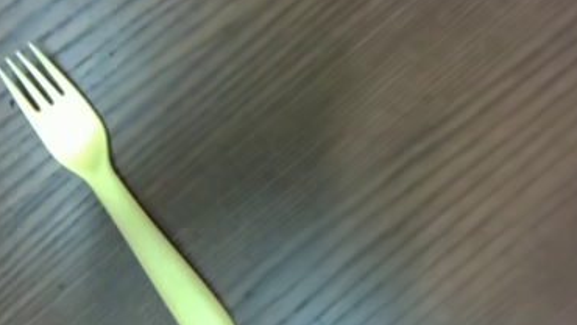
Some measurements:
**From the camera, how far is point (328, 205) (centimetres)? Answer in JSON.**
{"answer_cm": 24.2}

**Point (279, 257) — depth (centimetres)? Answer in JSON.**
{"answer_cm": 24.0}

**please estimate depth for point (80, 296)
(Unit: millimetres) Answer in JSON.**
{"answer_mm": 219}

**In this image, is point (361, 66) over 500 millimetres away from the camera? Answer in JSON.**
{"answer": false}

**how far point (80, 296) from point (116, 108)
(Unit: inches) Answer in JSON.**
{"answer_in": 3.5}

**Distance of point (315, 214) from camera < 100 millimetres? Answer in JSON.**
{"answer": false}

